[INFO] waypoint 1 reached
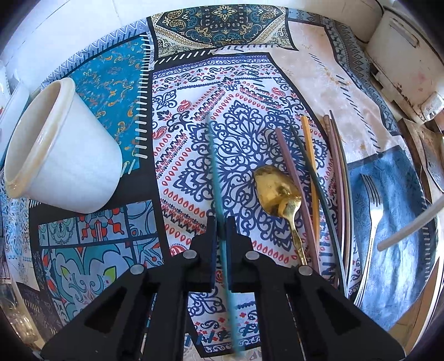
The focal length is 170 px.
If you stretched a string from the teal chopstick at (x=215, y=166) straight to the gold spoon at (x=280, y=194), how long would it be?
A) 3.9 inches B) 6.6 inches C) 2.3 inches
C) 2.3 inches
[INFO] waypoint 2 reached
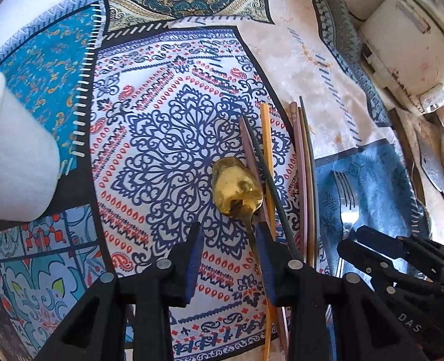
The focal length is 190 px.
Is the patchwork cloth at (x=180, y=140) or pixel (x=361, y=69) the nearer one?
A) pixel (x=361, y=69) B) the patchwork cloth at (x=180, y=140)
B) the patchwork cloth at (x=180, y=140)
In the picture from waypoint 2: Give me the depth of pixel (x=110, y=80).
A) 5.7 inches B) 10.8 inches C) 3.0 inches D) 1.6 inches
A) 5.7 inches
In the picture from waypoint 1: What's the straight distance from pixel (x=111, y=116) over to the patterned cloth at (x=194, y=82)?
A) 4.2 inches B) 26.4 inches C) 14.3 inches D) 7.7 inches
A) 4.2 inches
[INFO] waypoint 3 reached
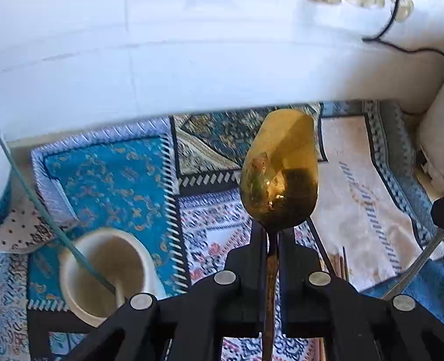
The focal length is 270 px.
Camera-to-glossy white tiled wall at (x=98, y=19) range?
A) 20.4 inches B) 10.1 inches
B) 10.1 inches
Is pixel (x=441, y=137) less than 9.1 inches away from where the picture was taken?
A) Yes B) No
B) No
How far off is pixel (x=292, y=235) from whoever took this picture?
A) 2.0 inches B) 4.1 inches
B) 4.1 inches
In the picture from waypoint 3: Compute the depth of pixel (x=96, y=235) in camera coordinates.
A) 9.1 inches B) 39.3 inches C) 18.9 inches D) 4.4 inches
A) 9.1 inches
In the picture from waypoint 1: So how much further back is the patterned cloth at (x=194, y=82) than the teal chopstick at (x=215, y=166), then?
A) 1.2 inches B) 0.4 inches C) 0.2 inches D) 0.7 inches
A) 1.2 inches
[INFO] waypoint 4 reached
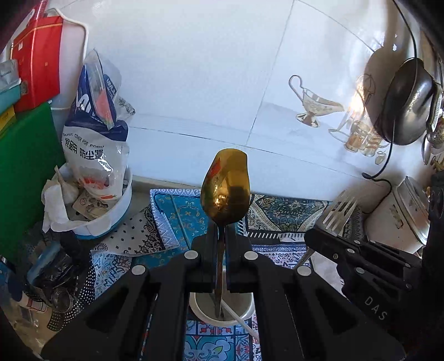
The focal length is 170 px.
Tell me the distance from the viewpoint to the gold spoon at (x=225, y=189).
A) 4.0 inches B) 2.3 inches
A) 4.0 inches
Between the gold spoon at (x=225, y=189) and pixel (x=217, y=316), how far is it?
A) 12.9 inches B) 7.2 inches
B) 7.2 inches
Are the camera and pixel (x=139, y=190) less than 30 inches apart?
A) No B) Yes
B) Yes
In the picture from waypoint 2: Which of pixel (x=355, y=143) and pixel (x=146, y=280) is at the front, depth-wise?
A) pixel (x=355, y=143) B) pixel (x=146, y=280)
B) pixel (x=146, y=280)
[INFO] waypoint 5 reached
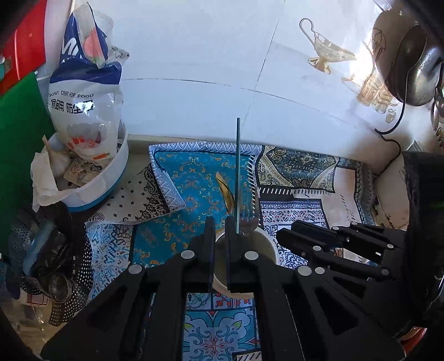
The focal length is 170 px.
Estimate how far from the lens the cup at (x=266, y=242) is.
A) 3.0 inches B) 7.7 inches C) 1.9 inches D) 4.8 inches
B) 7.7 inches
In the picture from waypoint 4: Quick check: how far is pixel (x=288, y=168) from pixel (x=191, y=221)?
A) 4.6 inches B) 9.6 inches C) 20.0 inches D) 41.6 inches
B) 9.6 inches
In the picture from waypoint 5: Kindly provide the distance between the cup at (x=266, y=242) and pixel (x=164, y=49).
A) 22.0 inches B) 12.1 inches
B) 12.1 inches
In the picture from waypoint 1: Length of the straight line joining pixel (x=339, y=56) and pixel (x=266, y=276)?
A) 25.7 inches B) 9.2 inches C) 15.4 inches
C) 15.4 inches
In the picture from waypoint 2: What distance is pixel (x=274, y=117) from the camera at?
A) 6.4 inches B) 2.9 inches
A) 6.4 inches
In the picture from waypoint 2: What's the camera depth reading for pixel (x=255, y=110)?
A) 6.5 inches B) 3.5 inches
A) 6.5 inches
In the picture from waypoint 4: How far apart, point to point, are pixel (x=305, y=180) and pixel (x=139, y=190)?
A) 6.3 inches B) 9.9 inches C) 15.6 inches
C) 15.6 inches
